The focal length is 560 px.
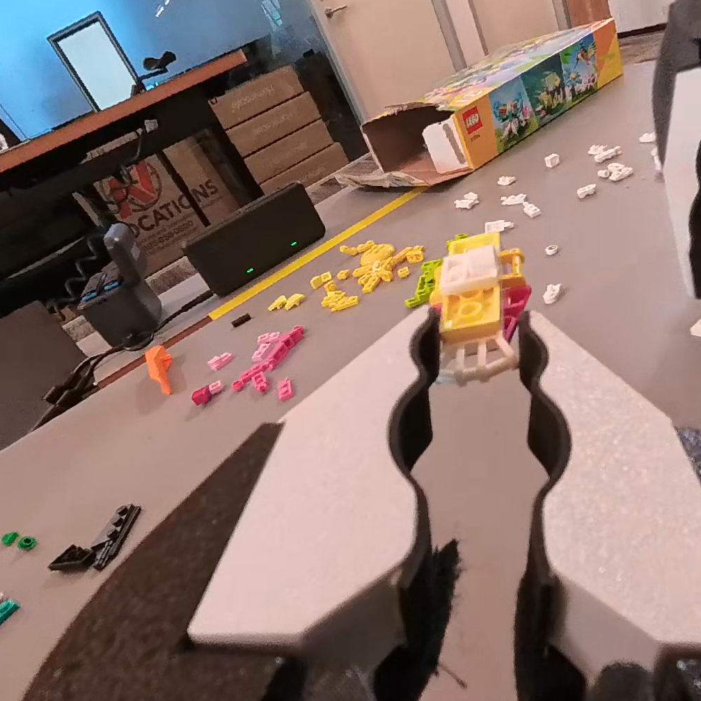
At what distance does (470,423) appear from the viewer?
25.7cm

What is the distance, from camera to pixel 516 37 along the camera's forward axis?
4.579 m

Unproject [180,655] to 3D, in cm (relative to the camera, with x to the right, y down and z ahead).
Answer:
(-1.8, 3.4, 6.6)

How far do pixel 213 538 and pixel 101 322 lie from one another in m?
0.531

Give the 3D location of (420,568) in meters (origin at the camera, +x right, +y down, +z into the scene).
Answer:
(0.010, 0.028, 0.072)

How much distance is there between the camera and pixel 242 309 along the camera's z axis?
1.750 feet

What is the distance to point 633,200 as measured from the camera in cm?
36.0

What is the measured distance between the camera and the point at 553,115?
0.595 meters

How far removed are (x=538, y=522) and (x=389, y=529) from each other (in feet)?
0.067

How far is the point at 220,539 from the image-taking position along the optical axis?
7.9 cm

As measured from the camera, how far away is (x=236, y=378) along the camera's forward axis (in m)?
0.418

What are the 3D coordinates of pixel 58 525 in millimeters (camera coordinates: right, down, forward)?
(-158, 100, 362)

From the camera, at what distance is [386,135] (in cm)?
68.2

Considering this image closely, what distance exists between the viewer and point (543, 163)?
19.79 inches

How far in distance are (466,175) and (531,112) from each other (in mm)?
105
